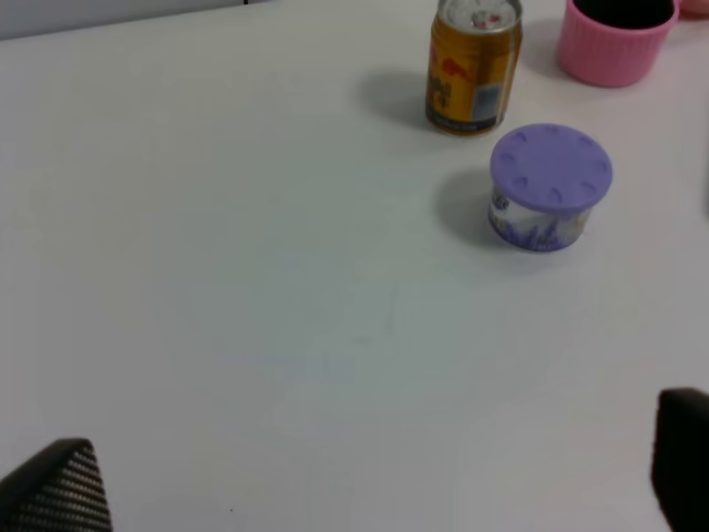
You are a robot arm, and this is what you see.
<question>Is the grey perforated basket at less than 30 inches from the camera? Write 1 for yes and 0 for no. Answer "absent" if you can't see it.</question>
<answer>absent</answer>
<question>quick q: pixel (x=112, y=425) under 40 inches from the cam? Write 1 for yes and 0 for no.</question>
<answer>1</answer>
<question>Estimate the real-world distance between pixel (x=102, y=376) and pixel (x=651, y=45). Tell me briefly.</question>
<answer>The 3D distance between pixel (x=102, y=376) and pixel (x=651, y=45) comes to 18.8 inches.</answer>
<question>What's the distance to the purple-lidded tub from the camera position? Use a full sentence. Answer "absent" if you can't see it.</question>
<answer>From the viewpoint of this photo, the purple-lidded tub is 17.1 inches away.</answer>
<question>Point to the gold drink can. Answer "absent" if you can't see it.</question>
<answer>(x=474, y=65)</answer>
